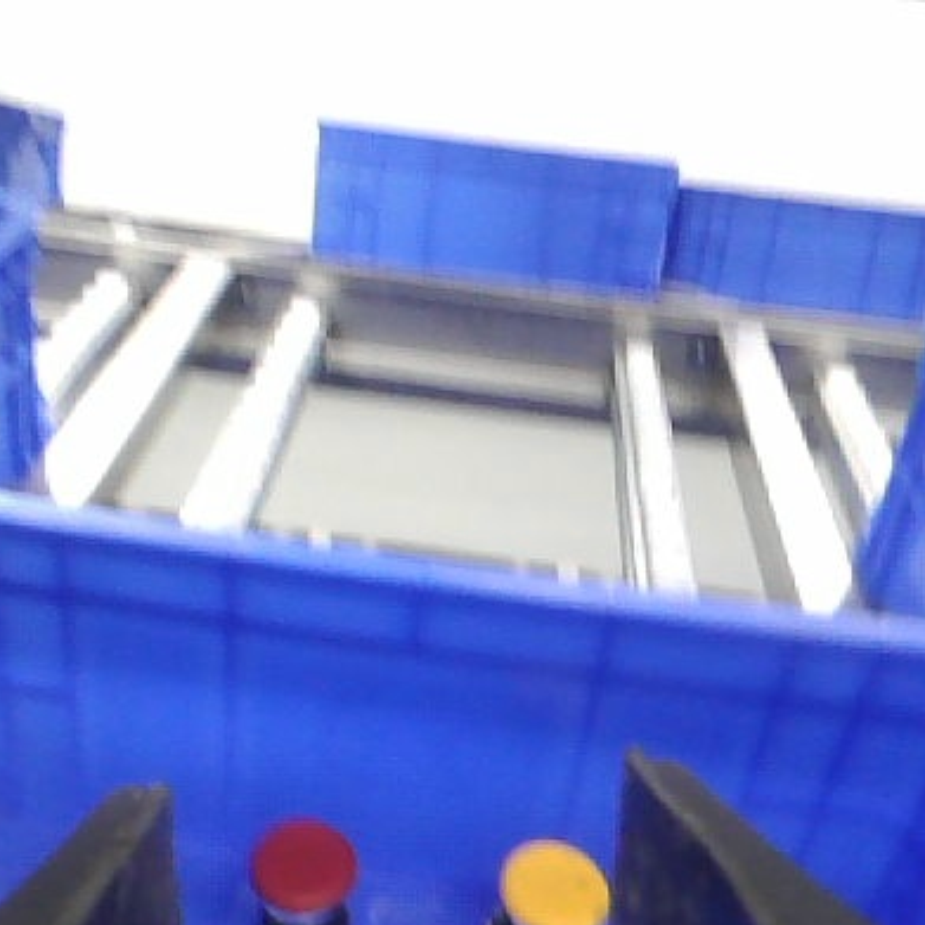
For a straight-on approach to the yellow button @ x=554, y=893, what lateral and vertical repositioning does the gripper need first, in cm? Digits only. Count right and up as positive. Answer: +6.0, -19.2
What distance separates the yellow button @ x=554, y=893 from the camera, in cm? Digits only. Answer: 41.6
